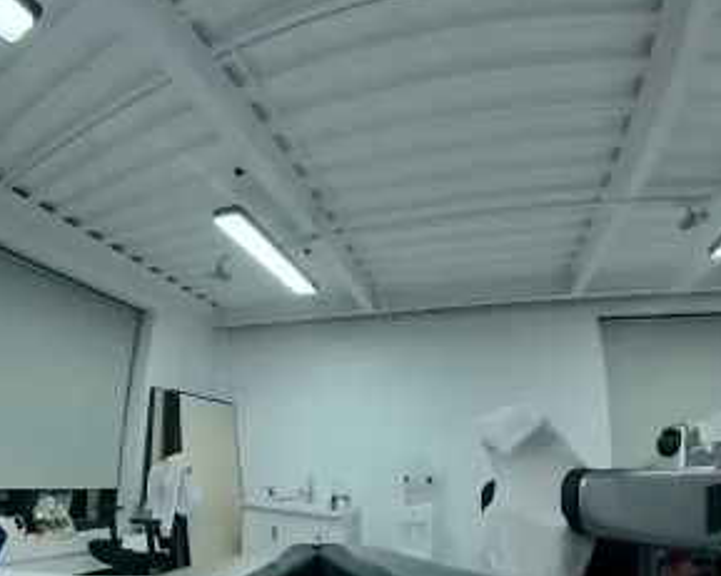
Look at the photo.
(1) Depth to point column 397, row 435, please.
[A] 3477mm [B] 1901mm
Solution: A
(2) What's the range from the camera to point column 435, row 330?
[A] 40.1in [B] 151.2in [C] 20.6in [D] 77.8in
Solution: B
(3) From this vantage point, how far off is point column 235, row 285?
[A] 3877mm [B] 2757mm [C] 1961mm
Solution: A
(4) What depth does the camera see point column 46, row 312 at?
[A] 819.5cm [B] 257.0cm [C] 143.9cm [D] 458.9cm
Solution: B
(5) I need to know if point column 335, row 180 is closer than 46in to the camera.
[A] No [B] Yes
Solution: A
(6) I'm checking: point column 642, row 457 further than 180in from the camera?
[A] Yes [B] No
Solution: B
